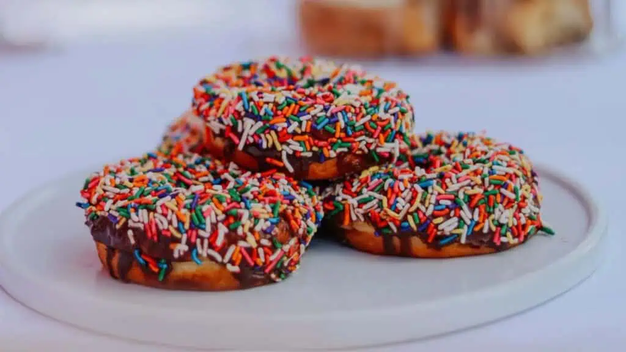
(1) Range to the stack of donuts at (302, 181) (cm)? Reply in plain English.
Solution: The stack of donuts at (302, 181) lies at roughly 53 centimetres from the camera.
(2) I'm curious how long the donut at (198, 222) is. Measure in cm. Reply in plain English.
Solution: The maximum extent of the donut at (198, 222) is roughly 9 centimetres.
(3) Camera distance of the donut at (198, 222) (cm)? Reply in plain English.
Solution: The depth of the donut at (198, 222) is 48 centimetres.
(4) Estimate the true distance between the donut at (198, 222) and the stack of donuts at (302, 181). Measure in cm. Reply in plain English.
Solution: The vector from the donut at (198, 222) to the stack of donuts at (302, 181) has a length of 6 centimetres.
